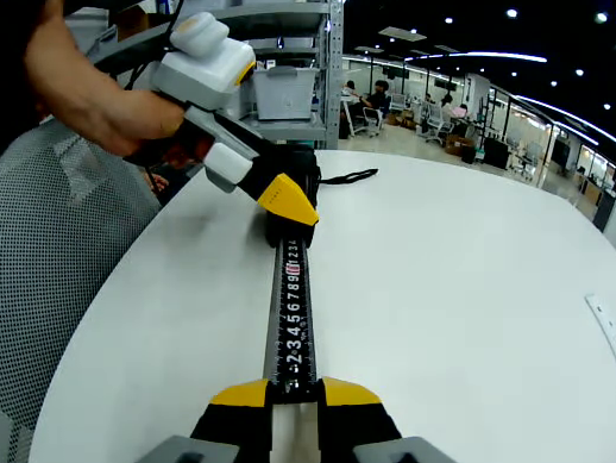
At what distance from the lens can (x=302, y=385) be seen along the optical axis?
10.5 cm

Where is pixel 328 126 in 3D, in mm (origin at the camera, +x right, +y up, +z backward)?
(82, 405, -910)

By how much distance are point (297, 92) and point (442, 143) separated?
4253mm

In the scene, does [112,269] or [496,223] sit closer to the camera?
[112,269]

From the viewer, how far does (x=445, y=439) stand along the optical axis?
0.088m

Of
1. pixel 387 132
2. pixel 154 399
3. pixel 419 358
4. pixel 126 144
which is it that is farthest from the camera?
pixel 387 132

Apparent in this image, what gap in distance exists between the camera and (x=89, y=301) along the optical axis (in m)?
0.182

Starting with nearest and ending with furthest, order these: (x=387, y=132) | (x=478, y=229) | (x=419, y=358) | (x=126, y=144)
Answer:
1. (x=419, y=358)
2. (x=126, y=144)
3. (x=478, y=229)
4. (x=387, y=132)

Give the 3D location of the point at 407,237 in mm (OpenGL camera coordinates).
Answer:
(107, -4, -256)

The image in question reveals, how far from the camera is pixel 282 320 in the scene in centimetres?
13.9

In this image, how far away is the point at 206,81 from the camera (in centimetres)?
15.3

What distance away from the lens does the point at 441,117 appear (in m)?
4.034

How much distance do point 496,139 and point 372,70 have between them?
3298mm

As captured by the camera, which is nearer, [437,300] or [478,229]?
[437,300]

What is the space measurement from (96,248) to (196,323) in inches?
6.81

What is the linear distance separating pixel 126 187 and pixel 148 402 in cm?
26.8

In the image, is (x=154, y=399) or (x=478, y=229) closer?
(x=154, y=399)

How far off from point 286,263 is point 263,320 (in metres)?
0.046

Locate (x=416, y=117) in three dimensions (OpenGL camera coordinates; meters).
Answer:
(2.410, 2.600, -4.844)

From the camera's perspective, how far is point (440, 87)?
16.072ft

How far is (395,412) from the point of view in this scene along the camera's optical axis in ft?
0.354

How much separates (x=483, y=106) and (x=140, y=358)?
565.2 cm

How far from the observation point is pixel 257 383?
8.7 cm
